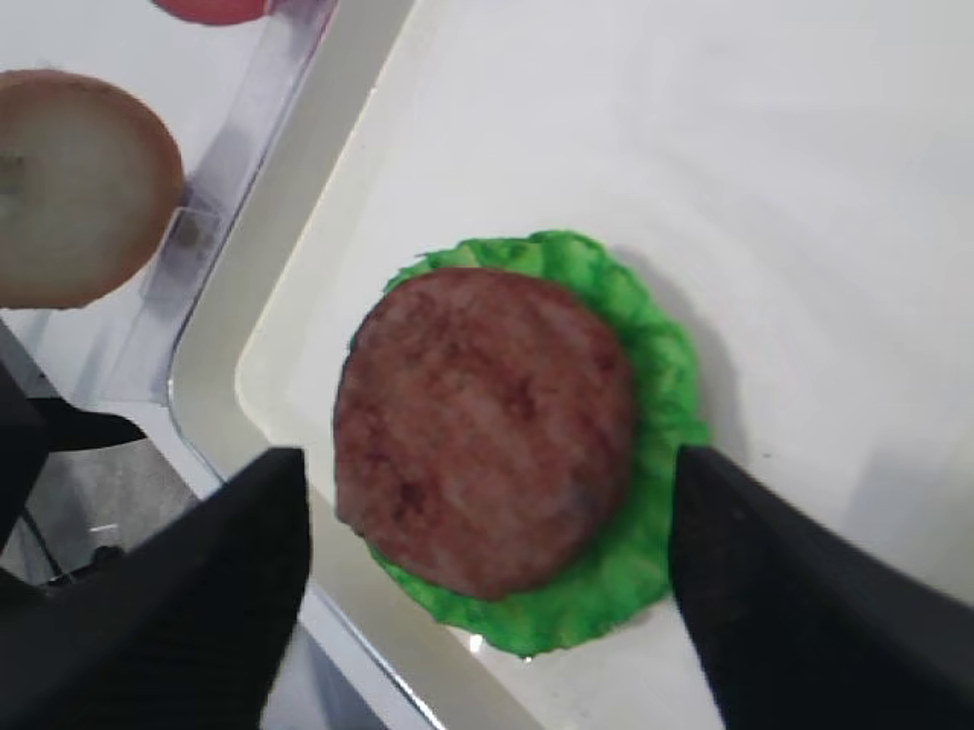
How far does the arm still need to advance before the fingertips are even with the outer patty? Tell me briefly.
Along the tool axis, the outer patty sits beyond the tool tip by 2.7 in.
